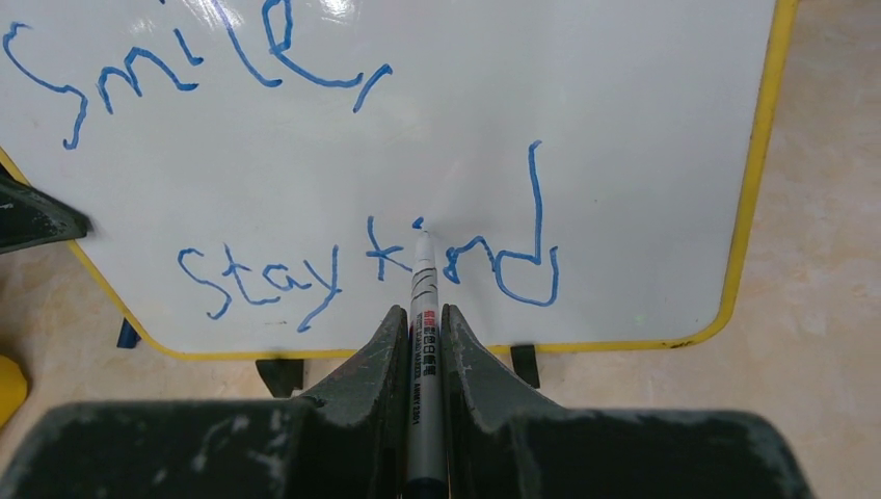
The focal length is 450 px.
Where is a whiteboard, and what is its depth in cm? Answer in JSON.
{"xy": [270, 132], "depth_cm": 19.5}
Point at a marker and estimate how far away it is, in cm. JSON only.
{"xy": [426, 449], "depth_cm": 8.1}
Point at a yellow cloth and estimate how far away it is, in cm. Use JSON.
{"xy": [14, 384], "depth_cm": 33.5}
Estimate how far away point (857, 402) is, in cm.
23.9
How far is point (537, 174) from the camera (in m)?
0.189
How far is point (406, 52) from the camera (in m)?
0.167
